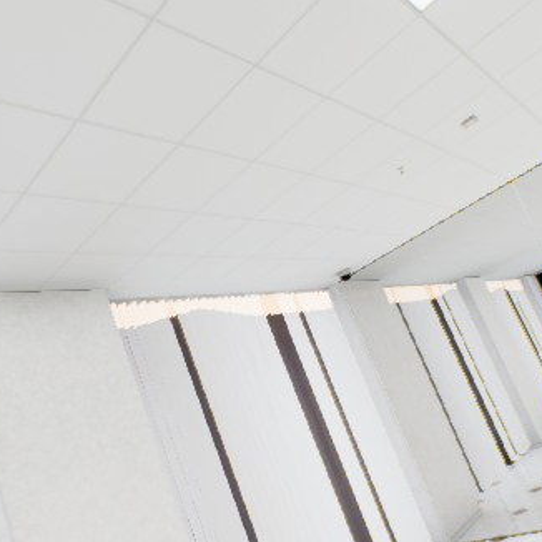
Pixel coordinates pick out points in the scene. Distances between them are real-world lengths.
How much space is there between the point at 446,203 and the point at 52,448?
3726 mm

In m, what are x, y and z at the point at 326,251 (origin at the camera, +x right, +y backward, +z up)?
(0.50, -4.79, 0.15)

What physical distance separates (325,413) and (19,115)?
16.3 feet

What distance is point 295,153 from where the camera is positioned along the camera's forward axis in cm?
293

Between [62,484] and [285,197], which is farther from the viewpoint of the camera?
[285,197]

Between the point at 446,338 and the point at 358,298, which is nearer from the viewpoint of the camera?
the point at 358,298

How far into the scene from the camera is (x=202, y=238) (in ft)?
11.4

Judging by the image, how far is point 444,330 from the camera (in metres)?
9.29

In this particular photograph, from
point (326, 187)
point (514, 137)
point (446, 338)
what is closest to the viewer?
point (326, 187)

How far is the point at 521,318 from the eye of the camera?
40.2 feet

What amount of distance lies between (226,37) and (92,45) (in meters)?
0.47

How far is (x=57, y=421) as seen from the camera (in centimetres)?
296

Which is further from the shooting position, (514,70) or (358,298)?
(358,298)

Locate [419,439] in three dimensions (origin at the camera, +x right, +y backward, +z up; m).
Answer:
(1.63, -5.67, -1.87)

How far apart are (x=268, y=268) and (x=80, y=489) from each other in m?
2.38

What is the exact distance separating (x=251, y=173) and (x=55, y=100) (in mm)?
1211

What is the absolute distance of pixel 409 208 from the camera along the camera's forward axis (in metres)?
4.55

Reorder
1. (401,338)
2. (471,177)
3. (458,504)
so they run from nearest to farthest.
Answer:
1. (471,177)
2. (458,504)
3. (401,338)

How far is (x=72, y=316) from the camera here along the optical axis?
3370mm

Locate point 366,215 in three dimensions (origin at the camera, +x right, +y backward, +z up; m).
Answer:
(0.75, -4.29, 0.42)

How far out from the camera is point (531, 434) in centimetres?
836

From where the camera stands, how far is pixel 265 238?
392 cm

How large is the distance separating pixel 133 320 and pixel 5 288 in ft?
4.96
